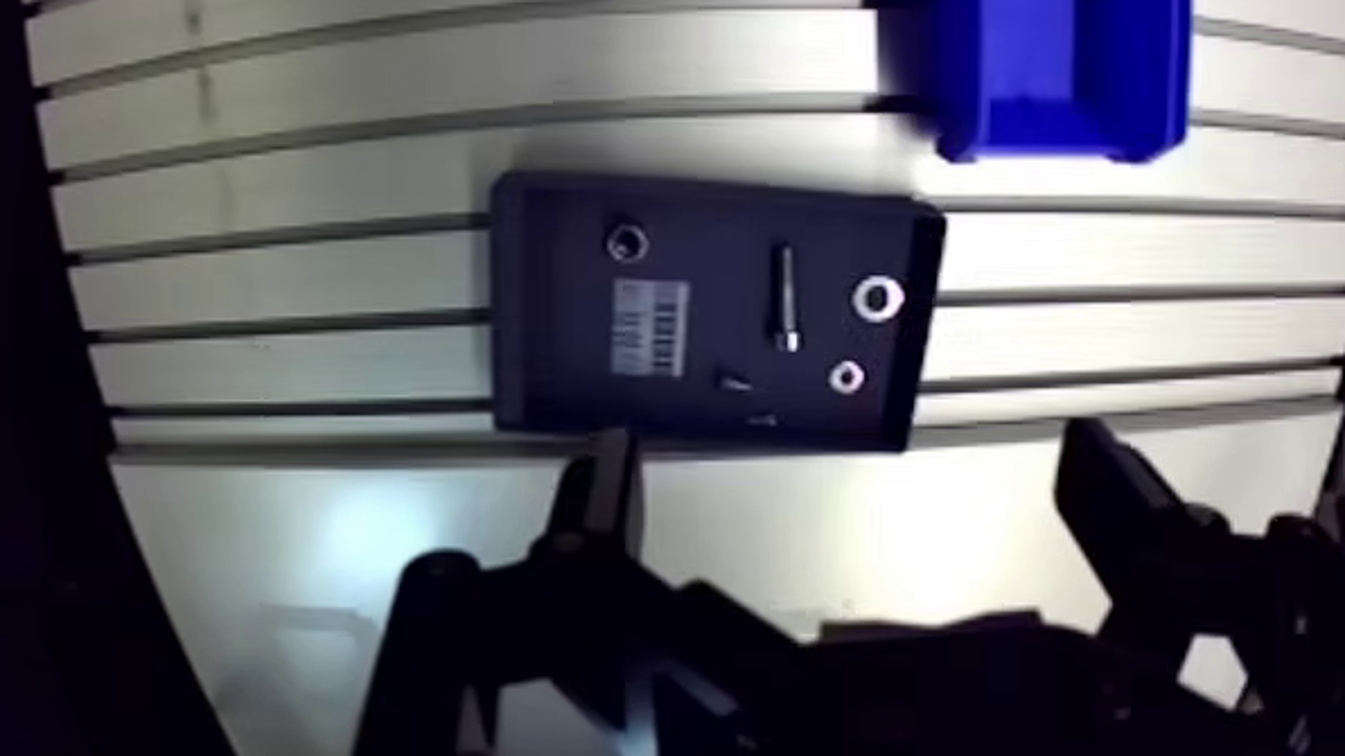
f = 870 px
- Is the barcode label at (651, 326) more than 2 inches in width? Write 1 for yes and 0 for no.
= 0
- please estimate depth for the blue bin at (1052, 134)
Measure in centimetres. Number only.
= 37.4
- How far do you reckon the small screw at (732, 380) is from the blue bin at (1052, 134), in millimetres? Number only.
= 199
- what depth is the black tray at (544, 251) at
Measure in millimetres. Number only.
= 413
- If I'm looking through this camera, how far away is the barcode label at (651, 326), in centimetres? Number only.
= 42.8
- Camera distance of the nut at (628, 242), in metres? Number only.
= 0.408
